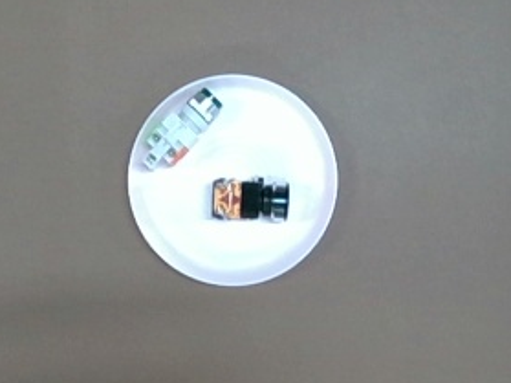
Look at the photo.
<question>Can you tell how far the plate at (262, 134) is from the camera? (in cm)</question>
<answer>Looks like 63.4 cm.</answer>
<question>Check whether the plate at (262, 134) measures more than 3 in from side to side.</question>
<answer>yep</answer>
